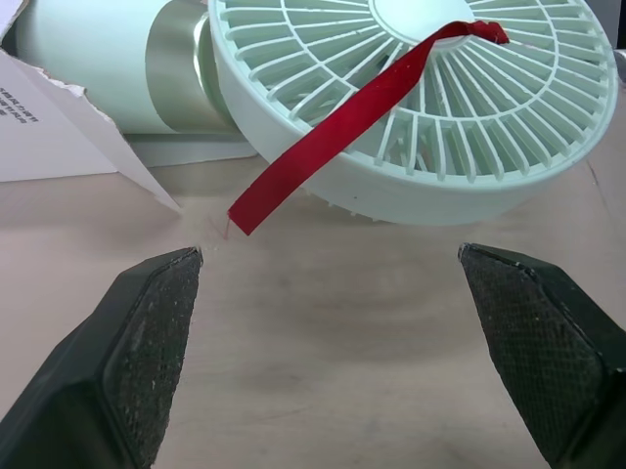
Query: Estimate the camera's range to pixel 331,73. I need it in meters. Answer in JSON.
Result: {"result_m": 0.113}
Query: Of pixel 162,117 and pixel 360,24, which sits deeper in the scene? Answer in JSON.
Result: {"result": "pixel 162,117"}
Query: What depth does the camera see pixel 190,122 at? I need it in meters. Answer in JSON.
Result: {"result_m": 0.183}
